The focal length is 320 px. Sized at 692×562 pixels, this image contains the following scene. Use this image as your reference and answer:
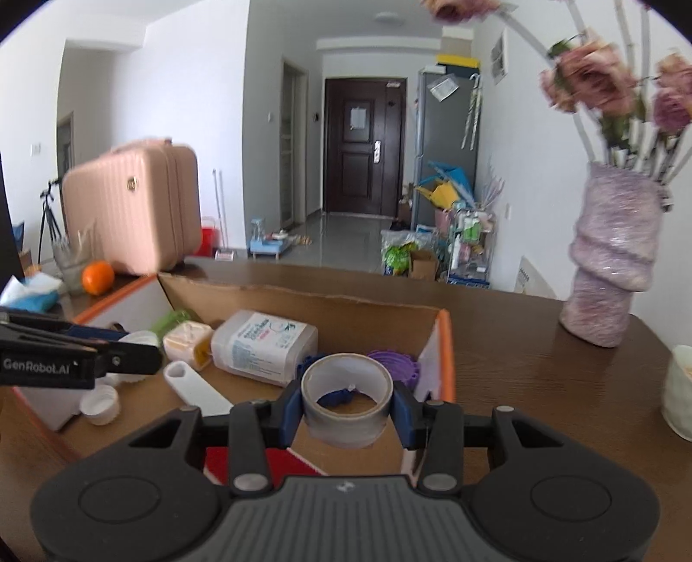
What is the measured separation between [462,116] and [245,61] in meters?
1.910

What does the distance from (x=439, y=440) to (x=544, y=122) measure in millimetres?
1421

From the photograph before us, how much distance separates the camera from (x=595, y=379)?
0.919ft

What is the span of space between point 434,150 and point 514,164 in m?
1.238

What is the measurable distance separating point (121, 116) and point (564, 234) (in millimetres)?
3897

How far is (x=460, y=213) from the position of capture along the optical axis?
1.742 m

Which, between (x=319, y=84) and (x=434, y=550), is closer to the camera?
(x=434, y=550)

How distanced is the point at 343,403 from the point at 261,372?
7.6cm

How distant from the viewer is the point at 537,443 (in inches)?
2.80

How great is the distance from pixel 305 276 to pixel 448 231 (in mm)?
1843

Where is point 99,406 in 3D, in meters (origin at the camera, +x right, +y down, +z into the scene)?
(-0.213, 0.081, 0.207)

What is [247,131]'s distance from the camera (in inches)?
92.99

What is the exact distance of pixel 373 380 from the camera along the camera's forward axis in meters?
0.138

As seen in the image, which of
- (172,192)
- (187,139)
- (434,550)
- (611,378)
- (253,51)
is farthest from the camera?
(187,139)

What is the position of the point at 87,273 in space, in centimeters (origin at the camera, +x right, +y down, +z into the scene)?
(-44.1, -6.7, 41.2)

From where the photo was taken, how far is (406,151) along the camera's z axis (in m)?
4.015

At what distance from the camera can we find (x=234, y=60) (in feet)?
6.419

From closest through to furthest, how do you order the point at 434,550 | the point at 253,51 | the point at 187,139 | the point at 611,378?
the point at 434,550 < the point at 611,378 < the point at 253,51 < the point at 187,139

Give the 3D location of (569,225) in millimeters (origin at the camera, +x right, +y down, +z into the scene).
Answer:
(714, -281, 823)

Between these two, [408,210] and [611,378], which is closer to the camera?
[611,378]

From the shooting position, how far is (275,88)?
2624 millimetres

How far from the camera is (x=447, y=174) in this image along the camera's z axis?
215.6 cm

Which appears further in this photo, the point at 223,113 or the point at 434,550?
the point at 223,113
